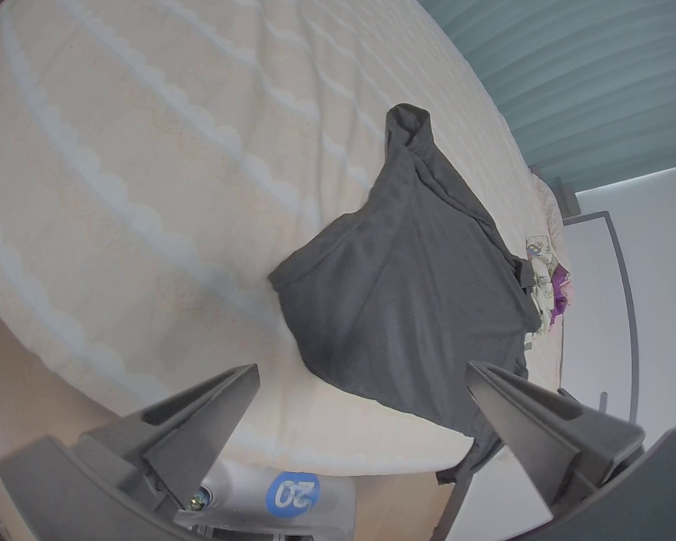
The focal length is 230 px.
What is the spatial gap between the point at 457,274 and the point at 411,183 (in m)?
0.140

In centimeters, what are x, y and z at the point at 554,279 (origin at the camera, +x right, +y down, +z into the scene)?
(66.0, 3.7, 51.0)

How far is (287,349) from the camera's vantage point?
0.146 metres

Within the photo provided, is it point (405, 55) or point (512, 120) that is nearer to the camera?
point (405, 55)

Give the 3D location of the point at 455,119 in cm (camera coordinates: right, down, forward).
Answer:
(25.0, -32.7, 38.7)

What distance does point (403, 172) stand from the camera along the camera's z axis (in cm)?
22.5

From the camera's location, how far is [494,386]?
0.212ft

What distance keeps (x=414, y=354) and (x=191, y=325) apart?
18.7cm

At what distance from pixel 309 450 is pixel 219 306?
0.399 ft

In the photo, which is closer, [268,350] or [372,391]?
[268,350]

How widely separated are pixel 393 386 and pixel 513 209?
65.3 centimetres

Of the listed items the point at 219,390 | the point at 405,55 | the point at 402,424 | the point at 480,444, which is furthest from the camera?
the point at 405,55

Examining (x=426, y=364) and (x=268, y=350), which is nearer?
(x=268, y=350)

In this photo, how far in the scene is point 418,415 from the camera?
0.195 meters

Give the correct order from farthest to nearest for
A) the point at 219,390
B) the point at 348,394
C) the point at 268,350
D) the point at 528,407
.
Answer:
the point at 348,394 > the point at 268,350 > the point at 219,390 > the point at 528,407

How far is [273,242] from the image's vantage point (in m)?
0.150

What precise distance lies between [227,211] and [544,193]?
5.256ft

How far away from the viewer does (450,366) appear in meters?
0.240

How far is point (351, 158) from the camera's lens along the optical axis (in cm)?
19.9

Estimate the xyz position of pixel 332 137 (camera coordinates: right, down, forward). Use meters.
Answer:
(-0.007, -0.121, 0.188)

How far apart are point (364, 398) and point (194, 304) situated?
0.473ft

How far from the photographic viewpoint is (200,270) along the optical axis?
123mm

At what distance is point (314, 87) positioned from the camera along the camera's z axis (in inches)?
7.10
